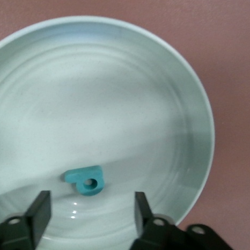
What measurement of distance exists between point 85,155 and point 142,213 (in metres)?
0.07

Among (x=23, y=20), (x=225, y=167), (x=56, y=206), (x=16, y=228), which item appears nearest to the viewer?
(x=16, y=228)

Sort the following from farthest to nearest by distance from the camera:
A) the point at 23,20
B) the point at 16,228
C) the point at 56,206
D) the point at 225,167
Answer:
the point at 225,167 > the point at 56,206 > the point at 23,20 > the point at 16,228

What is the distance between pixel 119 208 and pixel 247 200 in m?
0.14

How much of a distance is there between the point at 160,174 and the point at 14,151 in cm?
12.7

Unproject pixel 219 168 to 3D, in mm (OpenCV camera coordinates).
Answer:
(94, 44, 216)

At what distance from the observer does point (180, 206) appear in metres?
0.19

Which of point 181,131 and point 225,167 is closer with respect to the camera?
point 181,131

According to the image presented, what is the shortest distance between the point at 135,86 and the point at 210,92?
0.07 metres

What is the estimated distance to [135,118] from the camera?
17.4cm

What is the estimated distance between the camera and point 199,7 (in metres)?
0.17

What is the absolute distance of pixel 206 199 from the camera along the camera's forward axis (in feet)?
0.73

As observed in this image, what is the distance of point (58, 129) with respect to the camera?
0.528ft

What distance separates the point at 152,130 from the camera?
18.0 cm

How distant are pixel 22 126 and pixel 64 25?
80mm

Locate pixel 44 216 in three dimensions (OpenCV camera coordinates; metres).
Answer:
(-0.054, 0.062, 0.135)

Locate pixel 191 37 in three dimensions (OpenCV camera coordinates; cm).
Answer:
(5.4, -7.2, 17.4)

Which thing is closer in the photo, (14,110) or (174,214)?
(14,110)

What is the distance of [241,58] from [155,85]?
0.09 meters

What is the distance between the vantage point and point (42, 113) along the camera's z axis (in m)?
0.15

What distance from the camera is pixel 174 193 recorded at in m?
0.19

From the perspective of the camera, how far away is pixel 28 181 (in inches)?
6.51

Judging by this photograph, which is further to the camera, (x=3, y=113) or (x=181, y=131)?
(x=181, y=131)
